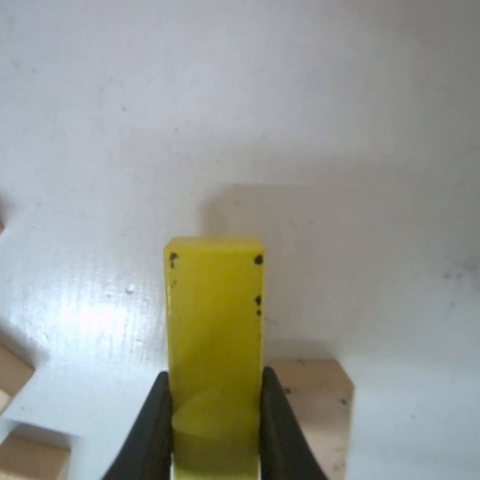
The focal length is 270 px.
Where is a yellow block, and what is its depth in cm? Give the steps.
Pixel: (215, 269)
Opposite edges: (169, 358), (261, 358)
Apparent size = 261 - 169 = 92 px
Actual size ≈ 2.7 cm
Depth = focal length · actual size / apparent size = 270 · 2.7 / 92 = 7.9 cm
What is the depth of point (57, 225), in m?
0.100
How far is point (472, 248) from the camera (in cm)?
10.6
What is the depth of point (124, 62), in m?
0.091
